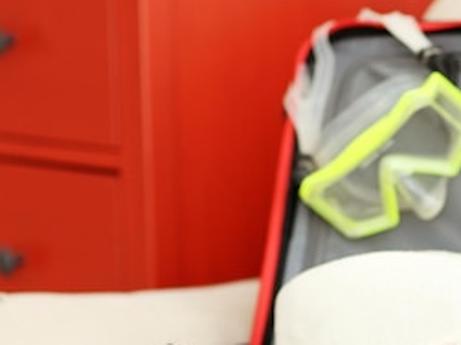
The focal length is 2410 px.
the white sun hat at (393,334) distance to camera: 1.9 metres
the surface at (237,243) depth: 2.3 metres
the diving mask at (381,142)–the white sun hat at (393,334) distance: 0.2 metres
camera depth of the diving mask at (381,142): 2.0 metres
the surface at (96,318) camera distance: 2.0 metres
